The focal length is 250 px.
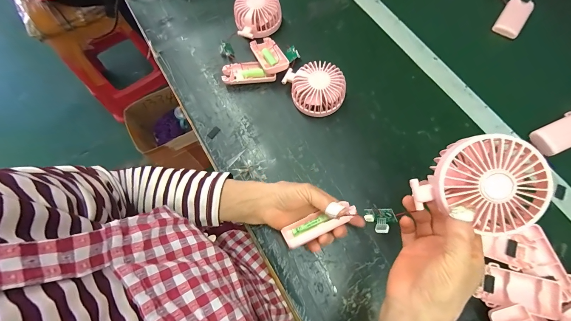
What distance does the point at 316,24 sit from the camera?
0.498 metres

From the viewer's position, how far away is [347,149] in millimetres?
415

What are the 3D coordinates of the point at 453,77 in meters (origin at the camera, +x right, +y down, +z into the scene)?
(0.297, -0.148, 0.450)

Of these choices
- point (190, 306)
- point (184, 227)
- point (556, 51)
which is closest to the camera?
point (190, 306)

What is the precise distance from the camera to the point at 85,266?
7.26 inches

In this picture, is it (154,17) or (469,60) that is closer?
(154,17)

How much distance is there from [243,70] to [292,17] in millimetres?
159

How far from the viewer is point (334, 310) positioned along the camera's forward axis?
0.341 meters

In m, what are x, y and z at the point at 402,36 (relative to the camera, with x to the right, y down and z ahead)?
(0.218, -0.232, 0.474)

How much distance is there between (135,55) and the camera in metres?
1.214

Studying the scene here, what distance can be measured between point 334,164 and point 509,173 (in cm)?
22.3

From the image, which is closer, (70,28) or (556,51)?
(556,51)

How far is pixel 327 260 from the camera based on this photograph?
36.0 cm

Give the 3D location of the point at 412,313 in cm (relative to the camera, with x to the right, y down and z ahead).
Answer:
(10.8, 13.1, 21.6)

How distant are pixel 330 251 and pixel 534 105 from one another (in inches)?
22.27

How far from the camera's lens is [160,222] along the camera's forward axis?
252mm

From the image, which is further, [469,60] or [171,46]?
[469,60]

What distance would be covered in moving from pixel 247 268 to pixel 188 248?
0.178m

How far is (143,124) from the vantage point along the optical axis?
3.150ft

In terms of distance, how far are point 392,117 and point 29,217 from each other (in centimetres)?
45.6

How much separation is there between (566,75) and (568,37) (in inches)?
2.86

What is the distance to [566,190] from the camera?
377 millimetres

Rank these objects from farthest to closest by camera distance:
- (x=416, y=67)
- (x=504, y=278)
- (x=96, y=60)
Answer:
(x=96, y=60) > (x=416, y=67) > (x=504, y=278)
